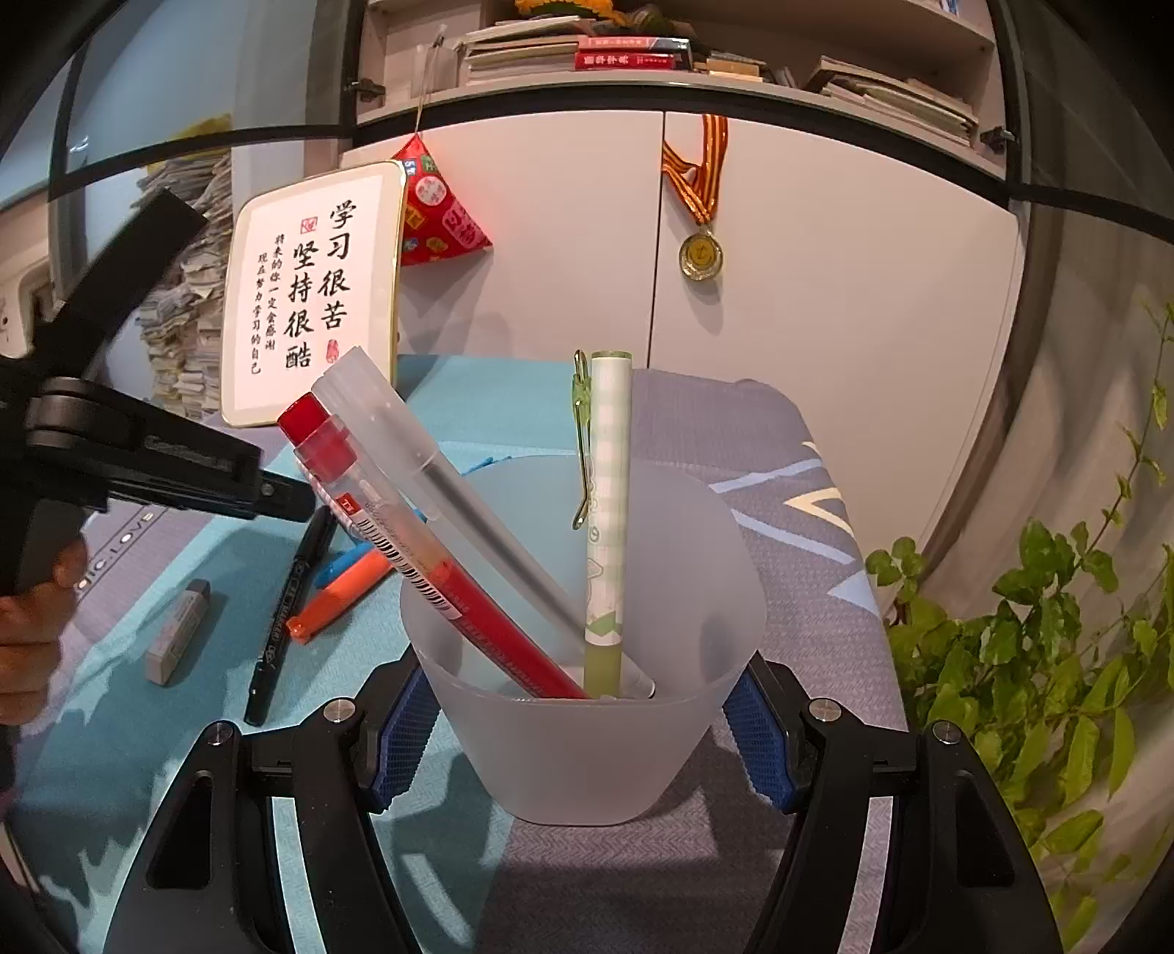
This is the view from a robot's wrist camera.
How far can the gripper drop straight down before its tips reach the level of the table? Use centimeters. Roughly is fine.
5 cm
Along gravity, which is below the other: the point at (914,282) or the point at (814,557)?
the point at (814,557)
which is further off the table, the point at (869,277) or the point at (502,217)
the point at (502,217)
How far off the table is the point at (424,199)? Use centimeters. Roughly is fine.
18 cm
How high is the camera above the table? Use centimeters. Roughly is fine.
15 cm
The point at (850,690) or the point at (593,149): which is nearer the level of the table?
the point at (850,690)
